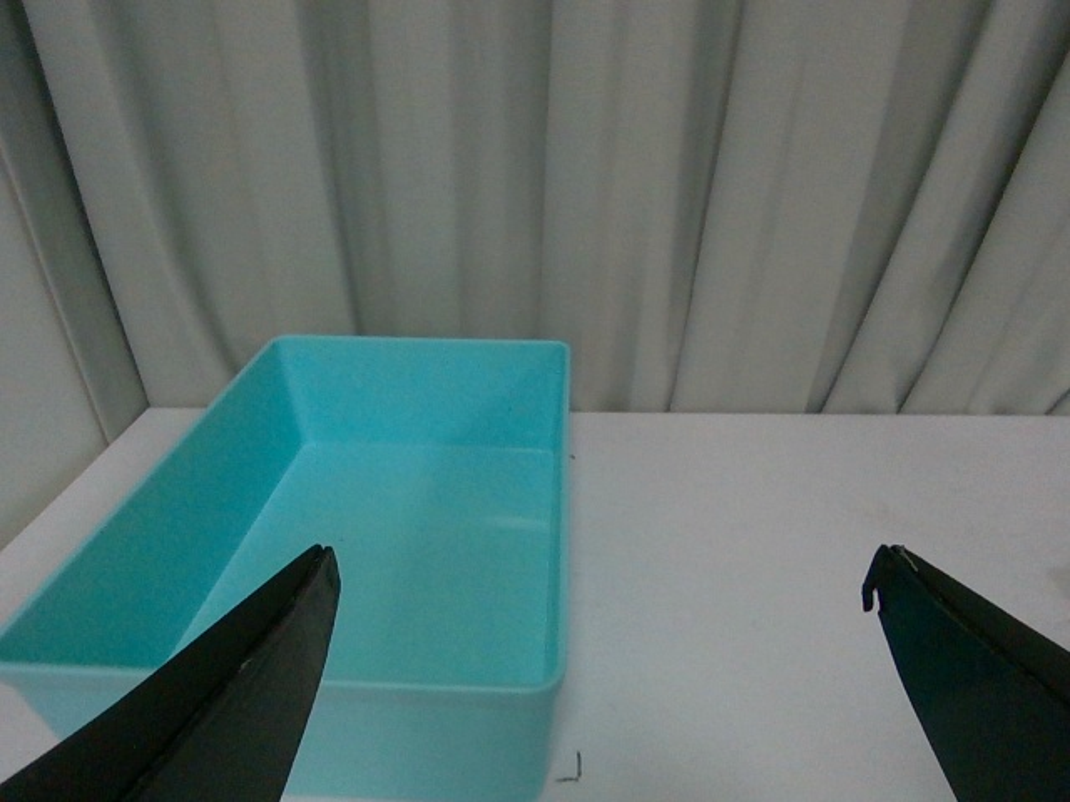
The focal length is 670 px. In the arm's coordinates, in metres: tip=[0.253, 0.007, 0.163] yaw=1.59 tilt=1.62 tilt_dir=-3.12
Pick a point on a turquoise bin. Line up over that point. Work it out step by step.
Turquoise bin: at (425, 543)
Where the gripper would land: below the picture
Error right in the picture ≈ -0.078 m
Error up in the picture ≈ 0.293 m
Picture right, in the arm's axes = (cos(yaw), sin(yaw)) = (cos(1.59), sin(1.59)) = (-0.019, 1.000)
Picture up, in the arm's axes = (-sin(yaw), cos(yaw)) = (-1.000, -0.019)
Move = error right × picture right + error up × picture up = -0.078 × (-0.019, 1.000) + 0.293 × (-1.000, -0.019) = (-0.292, -0.084) m
Target = tip + move = (0.253, 0.007) + (-0.292, -0.084) = (-0.039, -0.077) m
Distance to move = √((-0.292)² + (-0.084)²) = 0.304 m
Lined up to begin with (within 0.02 m)? 0.304 ≥ 0.02, so no
